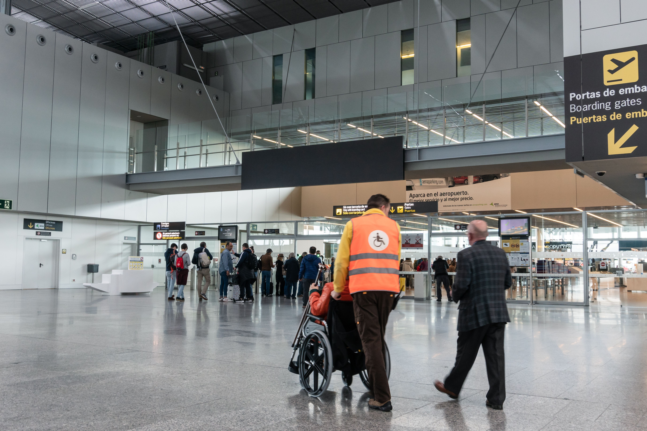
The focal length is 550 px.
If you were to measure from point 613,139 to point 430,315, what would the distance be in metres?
5.85

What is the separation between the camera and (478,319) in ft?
13.9

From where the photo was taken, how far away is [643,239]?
14609mm

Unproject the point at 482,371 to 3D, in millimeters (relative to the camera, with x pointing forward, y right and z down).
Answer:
(5535, 1612, 1574)

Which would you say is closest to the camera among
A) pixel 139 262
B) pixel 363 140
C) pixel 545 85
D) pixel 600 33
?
pixel 600 33

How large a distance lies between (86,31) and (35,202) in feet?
36.1

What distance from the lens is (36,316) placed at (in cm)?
1024

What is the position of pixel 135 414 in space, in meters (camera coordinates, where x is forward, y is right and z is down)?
(3.81, -1.30, 1.39)

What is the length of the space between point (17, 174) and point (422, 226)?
14030 mm

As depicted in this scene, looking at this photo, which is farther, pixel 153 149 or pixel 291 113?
pixel 153 149

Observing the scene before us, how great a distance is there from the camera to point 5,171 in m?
18.6

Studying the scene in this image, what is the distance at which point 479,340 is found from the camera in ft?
14.1

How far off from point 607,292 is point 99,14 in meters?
23.1

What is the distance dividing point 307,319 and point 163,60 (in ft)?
82.3

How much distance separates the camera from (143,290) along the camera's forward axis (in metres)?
19.3

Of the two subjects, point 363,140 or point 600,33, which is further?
point 363,140

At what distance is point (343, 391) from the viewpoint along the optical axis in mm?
4641

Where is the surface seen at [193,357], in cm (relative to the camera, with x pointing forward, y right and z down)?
(608, -144, 158)

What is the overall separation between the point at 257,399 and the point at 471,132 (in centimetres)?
1301

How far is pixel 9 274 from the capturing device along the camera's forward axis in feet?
64.2

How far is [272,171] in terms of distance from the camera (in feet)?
61.4

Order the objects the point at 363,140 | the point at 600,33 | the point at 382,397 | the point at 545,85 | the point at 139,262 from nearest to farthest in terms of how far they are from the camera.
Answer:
1. the point at 382,397
2. the point at 600,33
3. the point at 545,85
4. the point at 363,140
5. the point at 139,262

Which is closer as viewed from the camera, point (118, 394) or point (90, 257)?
point (118, 394)
